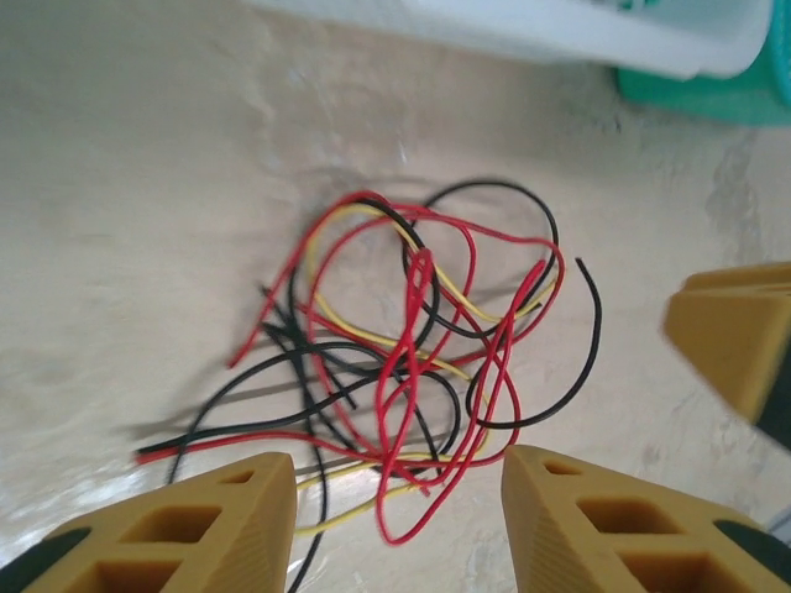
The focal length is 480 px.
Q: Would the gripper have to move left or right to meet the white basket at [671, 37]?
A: Hmm, right.
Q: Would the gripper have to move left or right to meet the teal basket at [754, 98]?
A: Hmm, right.
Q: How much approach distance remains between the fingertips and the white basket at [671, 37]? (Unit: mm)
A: Around 136 millimetres to go.
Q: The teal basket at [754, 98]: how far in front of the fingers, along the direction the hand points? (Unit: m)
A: 0.210 metres.
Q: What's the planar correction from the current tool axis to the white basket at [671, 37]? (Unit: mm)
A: The gripper should go 105 millimetres to the right and 80 millimetres up.
